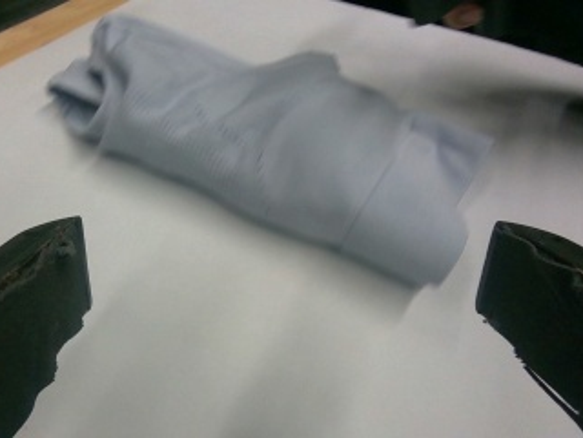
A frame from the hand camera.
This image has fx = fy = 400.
[INFO] the garment maximum length: 11.7 inches
[INFO] camera depth of the garment: 9.5 inches
